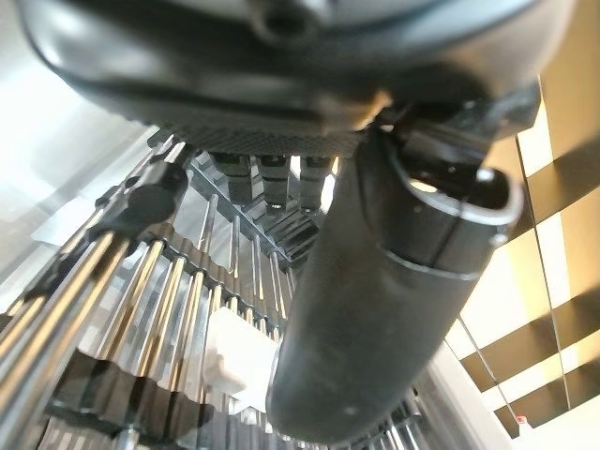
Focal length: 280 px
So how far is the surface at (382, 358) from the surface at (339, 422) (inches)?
1.2 in
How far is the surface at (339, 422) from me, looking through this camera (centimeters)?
8.4 cm
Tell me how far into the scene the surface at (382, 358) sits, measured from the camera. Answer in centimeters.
6.9 cm
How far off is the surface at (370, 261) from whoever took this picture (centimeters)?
5.8 cm
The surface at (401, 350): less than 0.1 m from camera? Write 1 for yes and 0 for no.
1
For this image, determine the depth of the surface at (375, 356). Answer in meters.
0.069 m
